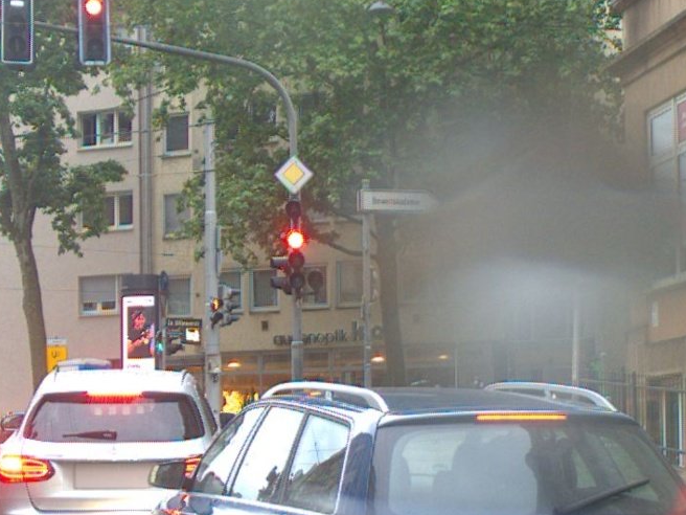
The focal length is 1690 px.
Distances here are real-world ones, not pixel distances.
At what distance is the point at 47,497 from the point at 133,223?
174ft

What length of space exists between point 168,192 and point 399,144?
42.7 feet

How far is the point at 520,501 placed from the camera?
18.3 ft

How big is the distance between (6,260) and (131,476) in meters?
55.7

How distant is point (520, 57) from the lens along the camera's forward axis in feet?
170

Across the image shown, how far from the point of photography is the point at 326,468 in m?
5.97

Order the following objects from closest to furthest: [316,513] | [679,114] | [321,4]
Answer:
[316,513] < [679,114] < [321,4]

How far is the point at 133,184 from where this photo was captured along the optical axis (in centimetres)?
6404

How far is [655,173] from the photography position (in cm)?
2146

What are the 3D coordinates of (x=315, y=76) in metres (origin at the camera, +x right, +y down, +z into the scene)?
(-0.79, -4.95, 49.26)

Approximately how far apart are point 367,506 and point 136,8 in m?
49.1

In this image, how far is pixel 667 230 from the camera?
2142cm

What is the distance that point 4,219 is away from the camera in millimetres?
53442

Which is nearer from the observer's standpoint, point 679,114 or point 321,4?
point 679,114

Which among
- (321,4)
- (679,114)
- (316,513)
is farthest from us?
(321,4)

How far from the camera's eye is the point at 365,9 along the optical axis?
142 ft

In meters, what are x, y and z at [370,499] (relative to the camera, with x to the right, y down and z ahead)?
(0.09, 0.75, 5.50)

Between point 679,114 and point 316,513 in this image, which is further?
point 679,114

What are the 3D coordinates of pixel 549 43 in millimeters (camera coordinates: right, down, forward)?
(5141, -5063, 42297)

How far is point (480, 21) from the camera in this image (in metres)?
44.1

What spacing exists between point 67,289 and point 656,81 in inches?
1807

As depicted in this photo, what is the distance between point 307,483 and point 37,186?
47.9 meters
